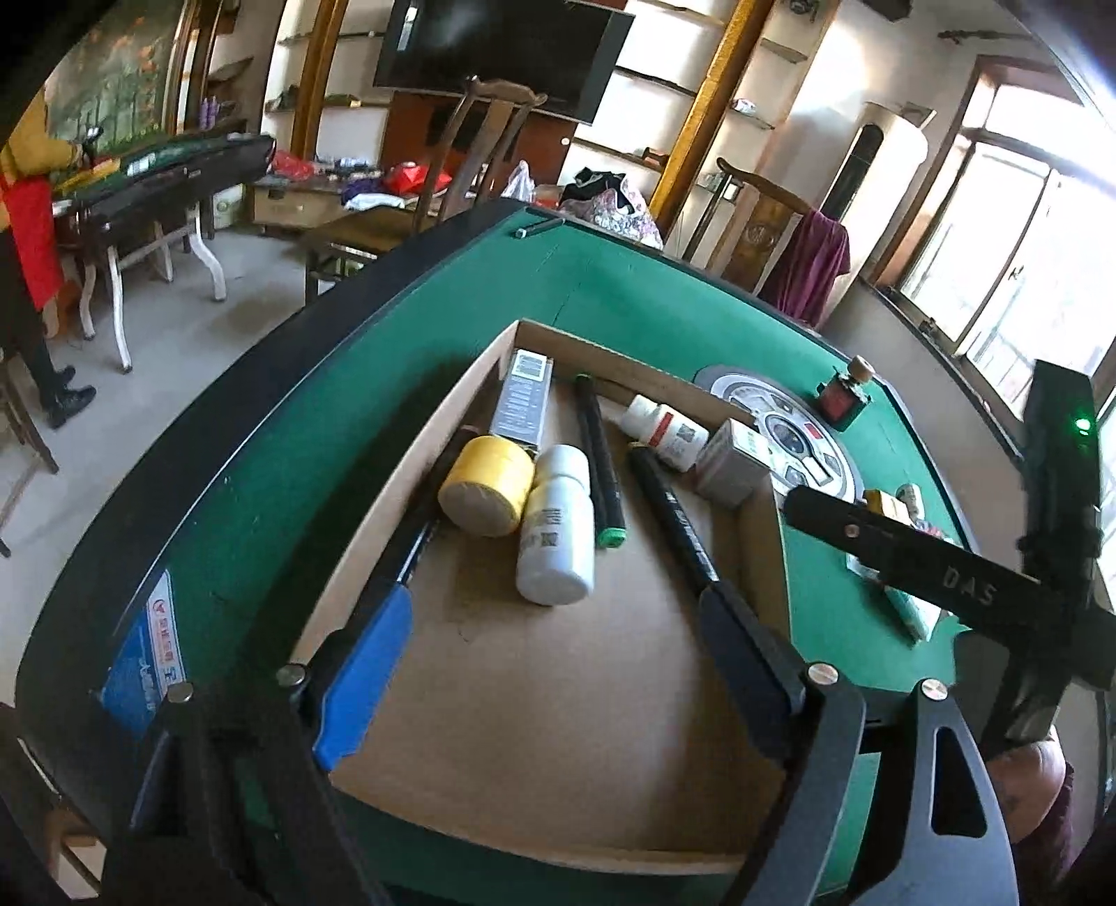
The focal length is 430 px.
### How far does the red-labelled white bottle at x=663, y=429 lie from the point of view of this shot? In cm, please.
27.2cm or so.

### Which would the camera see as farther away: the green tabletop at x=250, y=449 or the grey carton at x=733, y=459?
That's the grey carton.

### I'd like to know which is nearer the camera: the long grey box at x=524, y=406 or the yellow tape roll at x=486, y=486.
The yellow tape roll is closer to the camera.

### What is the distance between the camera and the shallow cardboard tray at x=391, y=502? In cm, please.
It's roughly 18.1cm from the lens.

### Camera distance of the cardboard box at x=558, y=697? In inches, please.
The depth is 6.7in.

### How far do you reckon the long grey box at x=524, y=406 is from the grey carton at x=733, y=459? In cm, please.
I'd say 13.5cm.

